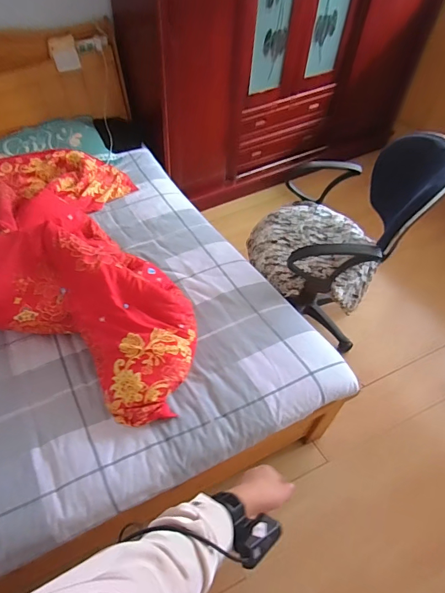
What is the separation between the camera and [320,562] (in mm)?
1231

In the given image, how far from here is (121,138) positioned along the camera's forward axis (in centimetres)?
222.3

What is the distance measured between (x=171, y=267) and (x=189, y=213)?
0.364 meters

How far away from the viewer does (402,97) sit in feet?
8.463

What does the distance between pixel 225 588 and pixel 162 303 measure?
38.29 inches

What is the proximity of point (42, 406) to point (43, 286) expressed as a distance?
0.384m

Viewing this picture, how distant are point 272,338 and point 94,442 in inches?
24.87

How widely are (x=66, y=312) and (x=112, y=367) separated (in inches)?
9.83

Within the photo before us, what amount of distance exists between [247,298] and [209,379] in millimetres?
359

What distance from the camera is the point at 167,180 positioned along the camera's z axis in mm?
1848

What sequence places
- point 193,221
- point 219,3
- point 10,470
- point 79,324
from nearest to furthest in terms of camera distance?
point 10,470, point 79,324, point 193,221, point 219,3

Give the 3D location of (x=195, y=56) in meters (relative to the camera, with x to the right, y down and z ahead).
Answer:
(-0.156, -1.122, 1.954)

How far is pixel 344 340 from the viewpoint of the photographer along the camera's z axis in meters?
1.759

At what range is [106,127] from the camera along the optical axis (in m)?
2.027

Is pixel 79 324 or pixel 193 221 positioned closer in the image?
pixel 79 324

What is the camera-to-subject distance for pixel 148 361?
3.378ft

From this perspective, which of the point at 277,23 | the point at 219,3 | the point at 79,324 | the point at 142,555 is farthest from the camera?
the point at 277,23

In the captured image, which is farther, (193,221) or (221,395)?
(193,221)

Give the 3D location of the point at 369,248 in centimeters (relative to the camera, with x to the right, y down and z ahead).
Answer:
(48.1, -14.7, 140.4)

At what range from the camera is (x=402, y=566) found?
126.8cm

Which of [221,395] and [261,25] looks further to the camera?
[261,25]

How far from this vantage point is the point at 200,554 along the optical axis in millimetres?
383

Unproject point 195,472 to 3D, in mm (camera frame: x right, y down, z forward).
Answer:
(-78, 488, 981)
